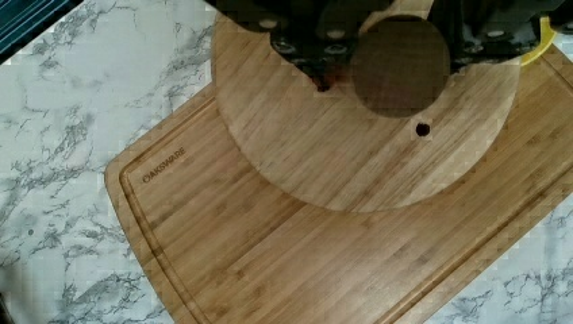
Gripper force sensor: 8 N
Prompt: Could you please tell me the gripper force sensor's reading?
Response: 8 N

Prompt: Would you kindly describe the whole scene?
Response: A rectangular wooden board with a groove near its edge lies at an angle on a white and grey marble-patterned surface, with a round wooden board on top of it. Dark gripper parts come in from the top, near a brown round shape and a small dark spot on the round board. Part of something yellow shows at the upper right.

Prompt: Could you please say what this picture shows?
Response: A dark gripper is over a round wooden board that lies on a larger rectangular wooden cutting board on a marble-patterned surface.

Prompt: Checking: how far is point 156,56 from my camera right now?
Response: approx. 46.7 cm

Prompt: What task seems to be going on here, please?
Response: The gripper seems to be handling something over the round wooden board.

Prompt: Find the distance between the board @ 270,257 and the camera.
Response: approx. 37.0 cm

